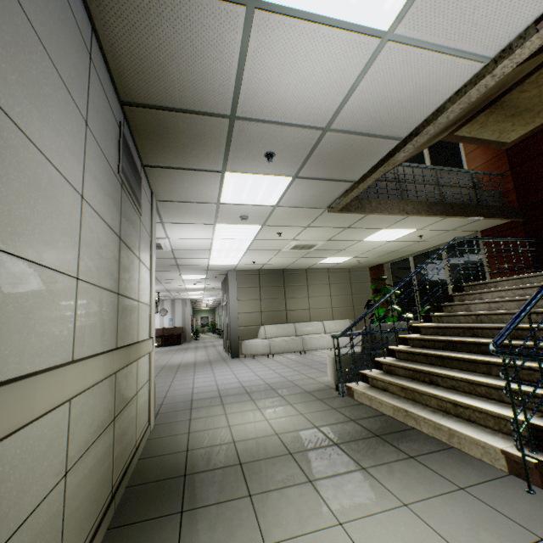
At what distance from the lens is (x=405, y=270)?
1019cm

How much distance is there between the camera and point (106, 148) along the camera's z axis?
2047 millimetres

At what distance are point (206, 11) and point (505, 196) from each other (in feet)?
26.1

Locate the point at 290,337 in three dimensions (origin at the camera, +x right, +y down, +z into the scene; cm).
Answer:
(70, 240, 991)

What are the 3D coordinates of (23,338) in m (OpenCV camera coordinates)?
(-0.95, 0.25, 1.04)

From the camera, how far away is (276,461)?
2561 mm

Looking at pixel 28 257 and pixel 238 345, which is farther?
pixel 238 345

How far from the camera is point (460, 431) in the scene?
8.35 feet

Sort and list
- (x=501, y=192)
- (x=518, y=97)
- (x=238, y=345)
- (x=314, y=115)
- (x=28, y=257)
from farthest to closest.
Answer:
(x=238, y=345)
(x=501, y=192)
(x=518, y=97)
(x=314, y=115)
(x=28, y=257)

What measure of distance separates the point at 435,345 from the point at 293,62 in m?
4.19

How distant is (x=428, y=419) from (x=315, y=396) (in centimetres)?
199

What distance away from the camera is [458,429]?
2582mm

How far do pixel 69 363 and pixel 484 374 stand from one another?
13.1 feet

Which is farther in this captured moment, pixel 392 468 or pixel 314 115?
pixel 314 115

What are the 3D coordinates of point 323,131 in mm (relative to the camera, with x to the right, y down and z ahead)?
(569, -1530, 2959)

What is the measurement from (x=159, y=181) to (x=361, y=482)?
13.2 feet

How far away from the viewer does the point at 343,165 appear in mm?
3654

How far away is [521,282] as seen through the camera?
4328 mm

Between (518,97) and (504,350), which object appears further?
(518,97)

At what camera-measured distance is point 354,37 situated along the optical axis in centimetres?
197

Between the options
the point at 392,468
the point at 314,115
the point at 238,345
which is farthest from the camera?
the point at 238,345

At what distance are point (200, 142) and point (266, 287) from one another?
8027 mm

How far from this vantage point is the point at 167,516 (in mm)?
1927
